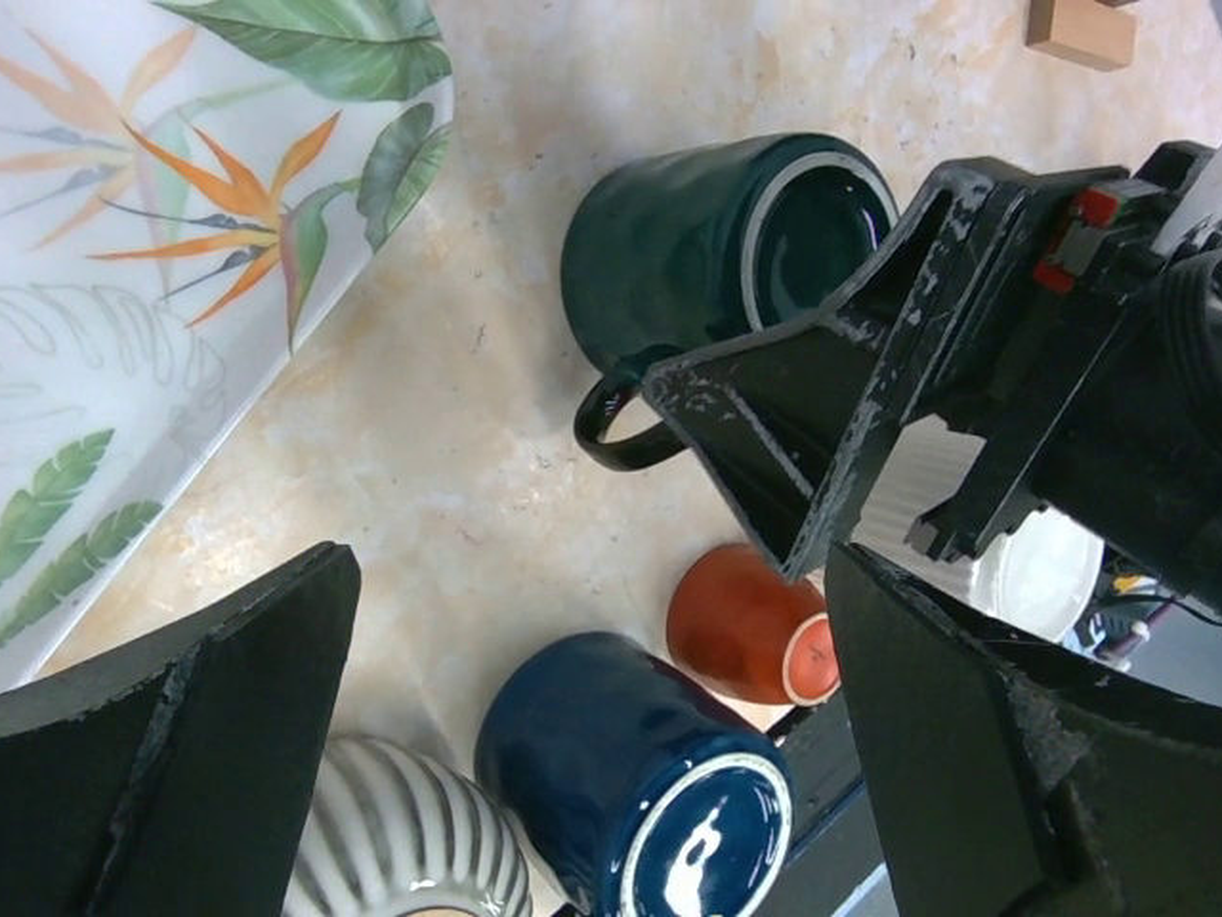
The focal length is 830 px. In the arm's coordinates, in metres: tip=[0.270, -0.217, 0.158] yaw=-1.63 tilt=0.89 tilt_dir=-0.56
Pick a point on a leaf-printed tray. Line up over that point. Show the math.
Leaf-printed tray: at (94, 190)
Where the gripper would land: (367, 471)
Error right in the picture ≈ -0.074 m
Error up in the picture ≈ 0.082 m
Picture right, in the arm's axes = (cos(yaw), sin(yaw)) = (cos(-1.63), sin(-1.63)) = (-0.059, -0.998)
Picture up, in the arm's axes = (-sin(yaw), cos(yaw)) = (0.998, -0.059)
Move = error right * picture right + error up * picture up = -0.074 * (-0.059, -0.998) + 0.082 * (0.998, -0.059) = (0.086, 0.069) m
New position = tip + move = (0.270, -0.217) + (0.086, 0.069) = (0.356, -0.148) m
Distance to move = sqrt(0.086^2 + 0.069^2) = 0.110 m
Lined up already (within 0.02 m)? 0.110 >= 0.02, so no
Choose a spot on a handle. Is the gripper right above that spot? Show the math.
Handle: at (650, 447)
Where the gripper would land: (367, 471)
Error right in the picture ≈ 0.086 m
Error up in the picture ≈ 0.007 m
Picture right, in the arm's axes = (cos(yaw), sin(yaw)) = (cos(-1.63), sin(-1.63)) = (-0.059, -0.998)
Picture up, in the arm's axes = (-sin(yaw), cos(yaw)) = (0.998, -0.059)
Move = error right * picture right + error up * picture up = 0.086 * (-0.059, -0.998) + 0.007 * (0.998, -0.059) = (0.002, -0.086) m
New position = tip + move = (0.270, -0.217) + (0.002, -0.086) = (0.272, -0.303) m
Distance to move = sqrt(0.002^2 + (-0.086)^2) = 0.086 m
Lined up (within 0.02 m)? 0.086 >= 0.02, so no
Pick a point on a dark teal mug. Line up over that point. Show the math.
Dark teal mug: at (724, 230)
Where the gripper would land: (367, 471)
Error right in the picture ≈ 0.078 m
Error up in the picture ≈ 0.074 m
Picture right, in the arm's axes = (cos(yaw), sin(yaw)) = (cos(-1.63), sin(-1.63)) = (-0.059, -0.998)
Picture up, in the arm's axes = (-sin(yaw), cos(yaw)) = (0.998, -0.059)
Move = error right * picture right + error up * picture up = 0.078 * (-0.059, -0.998) + 0.074 * (0.998, -0.059) = (0.069, -0.082) m
New position = tip + move = (0.270, -0.217) + (0.069, -0.082) = (0.339, -0.299) m
Distance to move = sqrt(0.069^2 + (-0.082)^2) = 0.107 m
Lined up already (within 0.02 m)? 0.107 >= 0.02, so no
